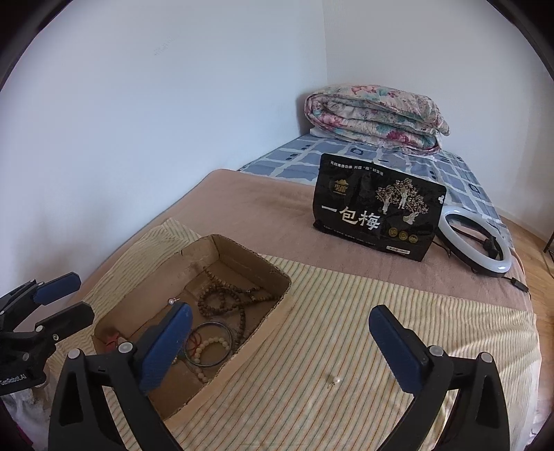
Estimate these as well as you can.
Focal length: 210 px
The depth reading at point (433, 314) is 25 cm.
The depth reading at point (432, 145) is 76 cm.
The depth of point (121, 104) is 31 cm.
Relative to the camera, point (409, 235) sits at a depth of 32 cm.
